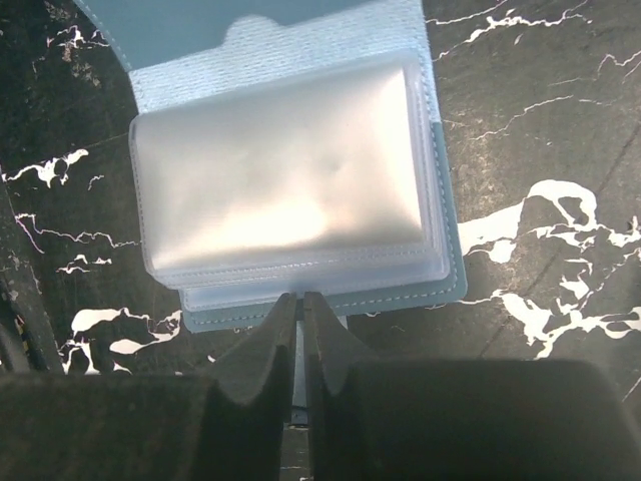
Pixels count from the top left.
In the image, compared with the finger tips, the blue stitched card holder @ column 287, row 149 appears higher.
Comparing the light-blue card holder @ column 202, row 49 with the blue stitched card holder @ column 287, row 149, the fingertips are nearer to the blue stitched card holder.
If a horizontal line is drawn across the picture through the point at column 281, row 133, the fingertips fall below it.
